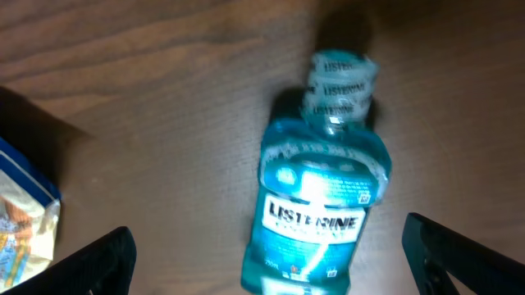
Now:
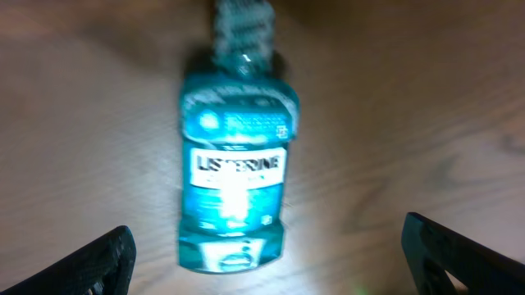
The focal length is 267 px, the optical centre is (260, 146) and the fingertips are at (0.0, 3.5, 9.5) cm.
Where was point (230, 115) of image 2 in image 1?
[309, 175]
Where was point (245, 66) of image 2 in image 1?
[332, 127]
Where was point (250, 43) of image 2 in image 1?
[341, 104]
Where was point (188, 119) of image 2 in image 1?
[266, 169]
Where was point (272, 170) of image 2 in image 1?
[346, 230]
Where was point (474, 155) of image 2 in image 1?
out of view
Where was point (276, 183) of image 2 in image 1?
[349, 241]
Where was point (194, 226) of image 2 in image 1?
[260, 257]
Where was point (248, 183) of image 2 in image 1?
[317, 237]
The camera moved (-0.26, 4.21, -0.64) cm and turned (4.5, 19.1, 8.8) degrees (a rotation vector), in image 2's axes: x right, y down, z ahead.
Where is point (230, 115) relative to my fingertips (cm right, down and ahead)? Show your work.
In image 1: (309, 175)
Lens distortion: small
Without the rotation = (309, 175) rotated by (-4.5, -19.1, -8.8) degrees = (225, 195)
Parallax in y = 195 - 115 = 80 px
Pixels from centre = 195 - 146 = 49 px
Depth = (focal length * move down - pixels from centre * move ahead) / parallax = (267 * 4.21 - 49 * (-0.64)) / 80 = (1124.07 - (-31.36)) / 80 = 1155.43 / 80 = 14.4 cm
Right of the camera = (x - centre x) * depth / focal length = (230 - 260) * 14.4 / 267 = -1.6 cm
Down from the camera = (y - centre y) * depth / focal length = (115 - 146) * 14.4 / 267 = -1.7 cm
Offset = (right, down, depth) - fingertips = (-1.6, -1.7, 14.4) - (0.0, 3.5, 9.5) = (-1.6, -5.2, 4.9) cm
Between the fingers? no
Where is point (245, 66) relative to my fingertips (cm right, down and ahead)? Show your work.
In image 1: (332, 127)
Lens distortion: small
Without the rotation = (332, 127) rotated by (-4.5, -19.1, -8.8) degrees = (239, 145)
Parallax in y = 145 - 66 = 79 px
Pixels from centre = 145 - 146 = -1 px
Depth = (focal length * move down - pixels from centre * move ahead) / parallax = (267 * 4.21 - (-1) * (-0.64)) / 79 = (1124.07 - 0.64) / 79 = 1123.43 / 79 = 14.2 cm
Right of the camera = (x - centre x) * depth / focal length = (245 - 260) * 14.2 / 267 = -0.8 cm
Down from the camera = (y - centre y) * depth / focal length = (66 - 146) * 14.2 / 267 = -4.3 cm
Offset = (right, down, depth) - fingertips = (-0.8, -4.3, 14.2) - (0.0, 3.5, 9.5) = (-0.8, -7.8, 4.7) cm
Between the fingers? no
